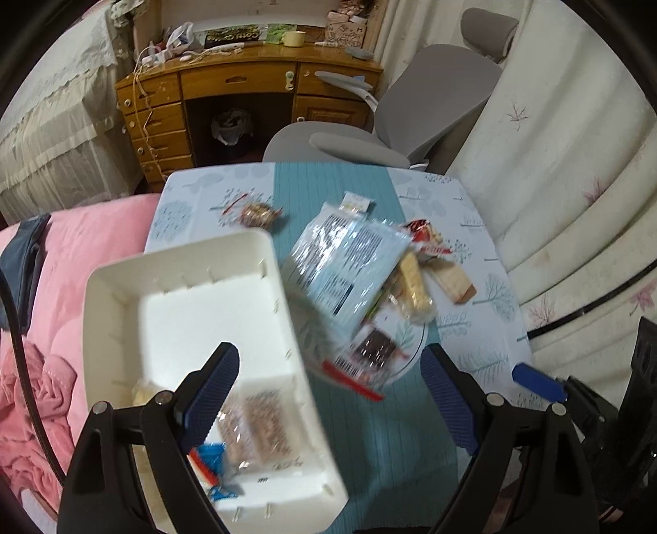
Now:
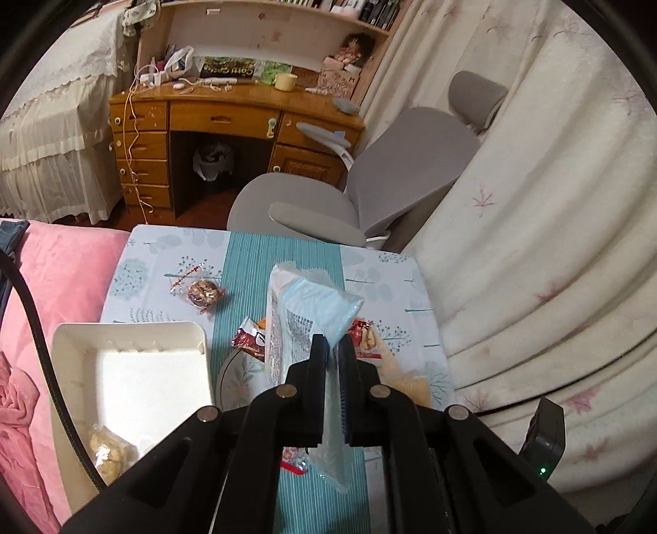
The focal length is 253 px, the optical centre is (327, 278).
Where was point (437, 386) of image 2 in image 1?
[503, 300]
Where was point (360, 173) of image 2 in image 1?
[387, 110]
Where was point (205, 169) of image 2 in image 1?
[226, 134]
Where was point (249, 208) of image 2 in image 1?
[282, 155]
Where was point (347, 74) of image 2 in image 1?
[354, 25]
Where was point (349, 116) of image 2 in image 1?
[365, 61]
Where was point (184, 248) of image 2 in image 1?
[228, 182]
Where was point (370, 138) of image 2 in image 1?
[390, 79]
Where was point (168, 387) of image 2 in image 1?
[226, 319]
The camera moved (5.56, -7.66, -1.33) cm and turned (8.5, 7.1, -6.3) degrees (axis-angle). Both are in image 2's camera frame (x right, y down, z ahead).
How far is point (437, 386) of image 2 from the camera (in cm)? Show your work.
Same point in image 1: (503, 300)
Lens distortion: too large to triangulate
Estimated depth ≈ 42.7 cm
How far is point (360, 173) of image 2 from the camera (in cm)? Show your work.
Same point in image 1: (387, 110)
Lens distortion: too large to triangulate
Estimated depth ≈ 83.7 cm
